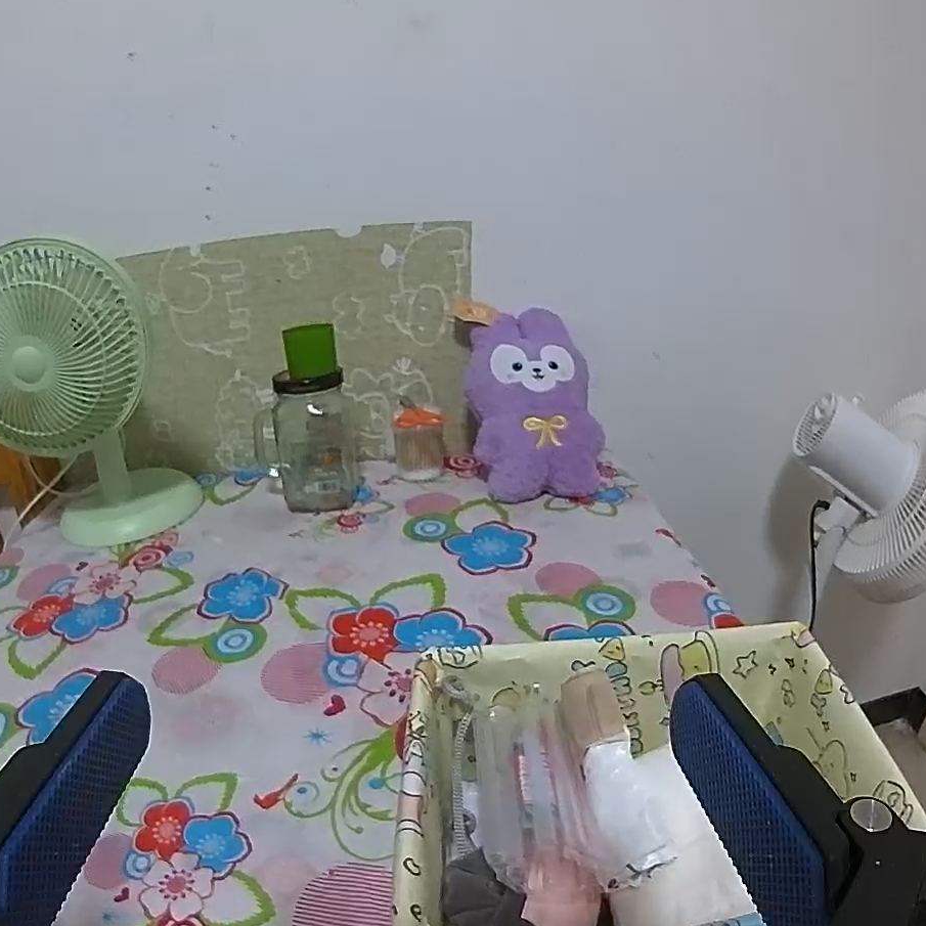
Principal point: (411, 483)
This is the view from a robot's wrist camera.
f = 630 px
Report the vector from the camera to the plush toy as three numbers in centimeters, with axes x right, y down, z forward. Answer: (13.4, -5.8, 62.3)
